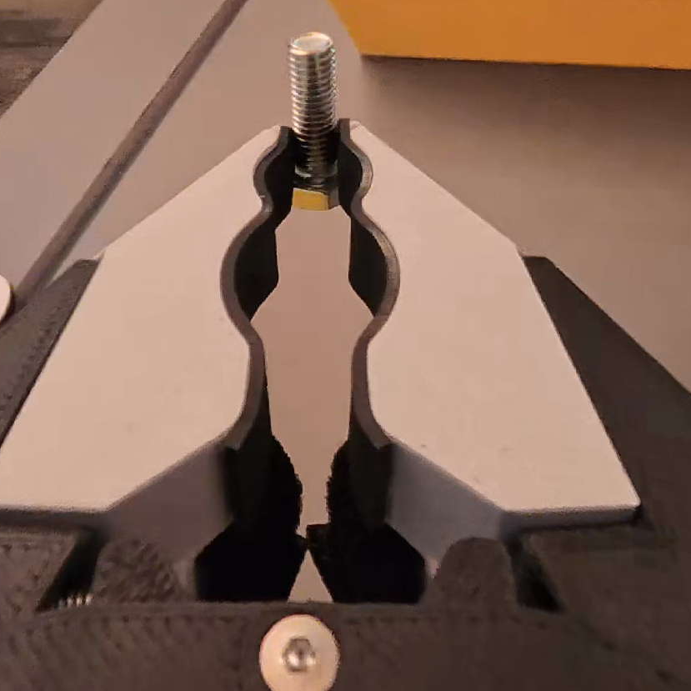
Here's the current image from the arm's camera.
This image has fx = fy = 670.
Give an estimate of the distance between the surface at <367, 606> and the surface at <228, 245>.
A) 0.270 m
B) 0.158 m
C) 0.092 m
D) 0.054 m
D
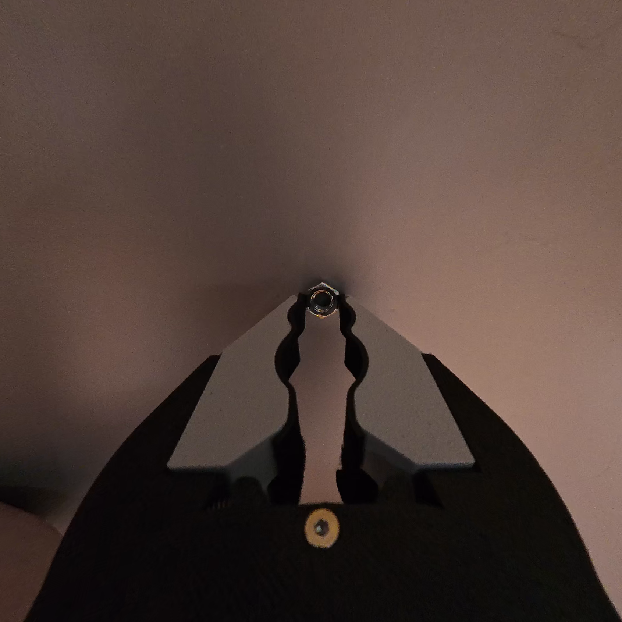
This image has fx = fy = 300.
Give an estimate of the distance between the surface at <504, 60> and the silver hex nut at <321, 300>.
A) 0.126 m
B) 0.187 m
A
